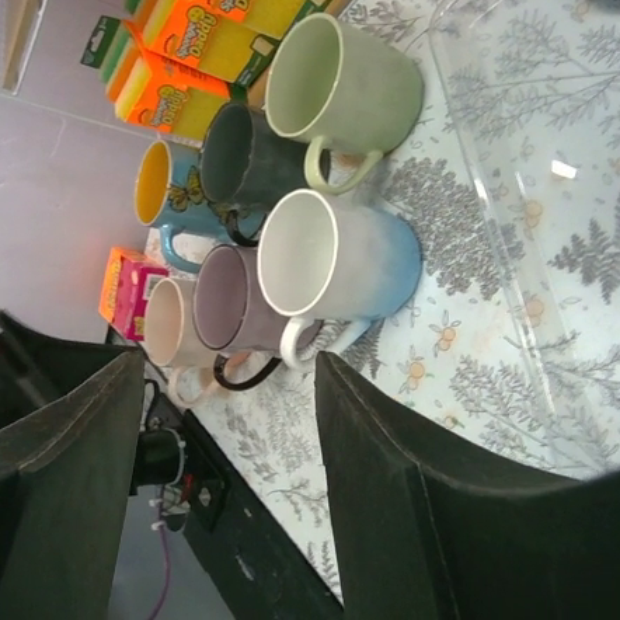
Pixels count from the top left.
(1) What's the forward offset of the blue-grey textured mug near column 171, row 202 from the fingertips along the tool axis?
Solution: Something like 12.1 inches.
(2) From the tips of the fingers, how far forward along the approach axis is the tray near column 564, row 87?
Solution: Roughly 8.6 inches.
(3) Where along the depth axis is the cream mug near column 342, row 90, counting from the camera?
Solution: It's about 14.4 inches away.
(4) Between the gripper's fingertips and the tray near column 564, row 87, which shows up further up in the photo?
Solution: The tray near column 564, row 87 is further up in the photo.
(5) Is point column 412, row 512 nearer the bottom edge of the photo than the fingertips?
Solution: Yes.
